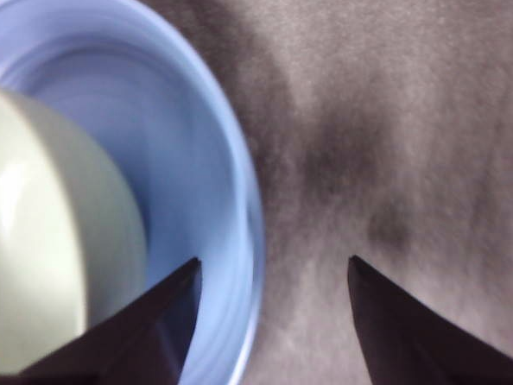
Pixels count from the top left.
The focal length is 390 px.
From the hand's current position, the bowl at pixel column 41, row 247 is to the left.
